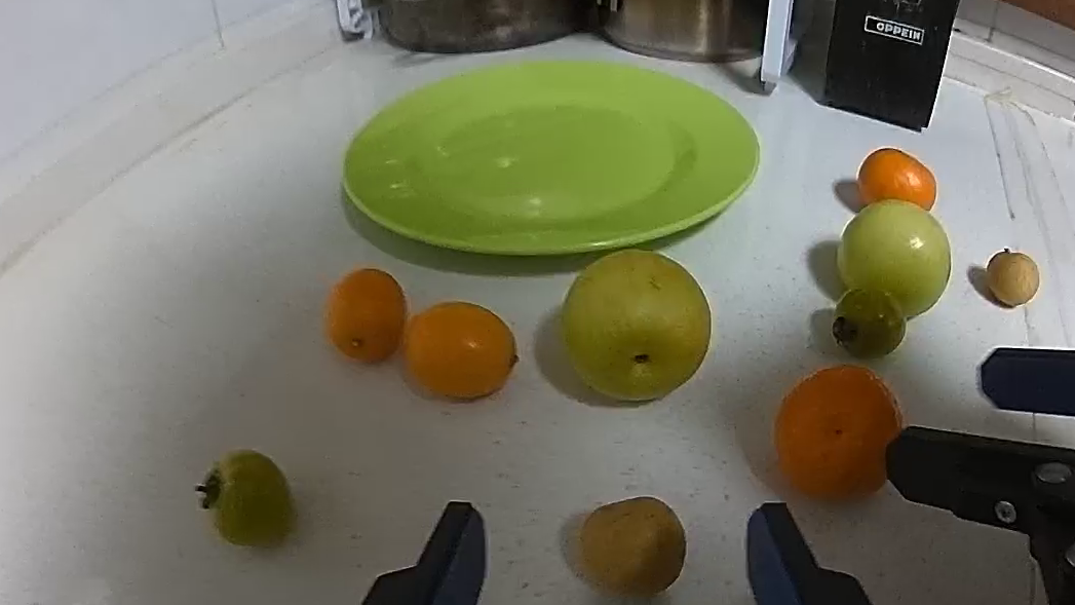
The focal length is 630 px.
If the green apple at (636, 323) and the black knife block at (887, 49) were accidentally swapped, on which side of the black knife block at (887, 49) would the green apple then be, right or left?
right
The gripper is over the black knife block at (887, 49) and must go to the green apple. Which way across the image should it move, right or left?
left
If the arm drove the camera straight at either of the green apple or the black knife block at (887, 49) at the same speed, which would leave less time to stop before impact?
the green apple
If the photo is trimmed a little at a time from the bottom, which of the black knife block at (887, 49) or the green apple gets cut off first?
the green apple
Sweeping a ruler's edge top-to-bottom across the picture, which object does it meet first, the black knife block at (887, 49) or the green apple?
the black knife block
